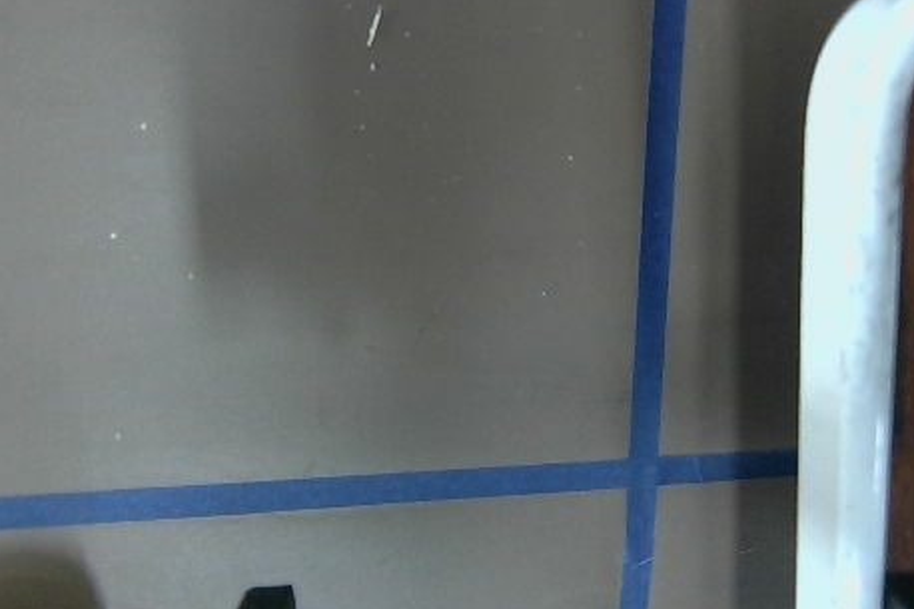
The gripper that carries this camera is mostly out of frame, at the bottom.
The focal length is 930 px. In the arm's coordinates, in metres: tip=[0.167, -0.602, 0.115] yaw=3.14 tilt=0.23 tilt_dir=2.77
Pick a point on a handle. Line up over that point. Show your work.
Handle: at (879, 46)
Spot straight below the gripper: (457, 387)
Offset right in the picture ≈ 0.032 m
Offset up in the picture ≈ 0.092 m
Picture right, in the arm's axes = (cos(yaw), sin(yaw)) = (cos(3.14), sin(3.14)) = (-1.000, 0.002)
Picture up, in the arm's axes = (-sin(yaw), cos(yaw)) = (-0.002, -1.000)
Move = offset right × picture right + offset up × picture up = 0.032 × (-1.000, 0.002) + 0.092 × (-0.002, -1.000) = (-0.032, -0.092) m
Goal = tip + move = (0.167, -0.602) + (-0.032, -0.092) = (0.135, -0.694) m
Length of the move = √((-0.032)² + (-0.092)²) = 0.097 m
Lined up to begin with (within 0.02 m)? 0.097 ≥ 0.02, so no
